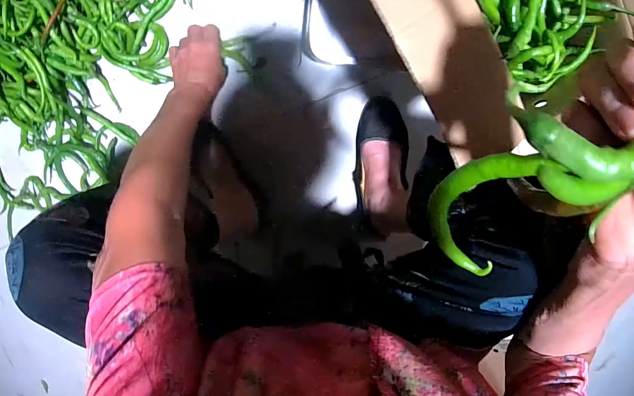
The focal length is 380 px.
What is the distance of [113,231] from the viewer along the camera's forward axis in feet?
0.959

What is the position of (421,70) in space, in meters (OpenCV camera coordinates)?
(0.084, -0.099, 0.280)

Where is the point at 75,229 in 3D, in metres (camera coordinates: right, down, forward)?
(-0.227, 0.036, 0.305)

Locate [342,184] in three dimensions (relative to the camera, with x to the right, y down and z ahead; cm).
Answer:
(4.7, -2.5, 70.0)

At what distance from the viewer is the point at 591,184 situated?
10.8 centimetres

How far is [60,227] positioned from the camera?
0.297 metres

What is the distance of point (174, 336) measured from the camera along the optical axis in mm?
246

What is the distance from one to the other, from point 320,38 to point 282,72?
0.387 feet

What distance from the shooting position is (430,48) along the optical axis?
27.8cm

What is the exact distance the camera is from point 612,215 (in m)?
0.146

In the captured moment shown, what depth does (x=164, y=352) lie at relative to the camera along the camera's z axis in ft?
0.761

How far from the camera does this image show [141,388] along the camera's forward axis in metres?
0.202

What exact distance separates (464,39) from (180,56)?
39.6 cm

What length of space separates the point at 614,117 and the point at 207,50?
19.75 inches

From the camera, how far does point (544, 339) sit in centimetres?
28.1
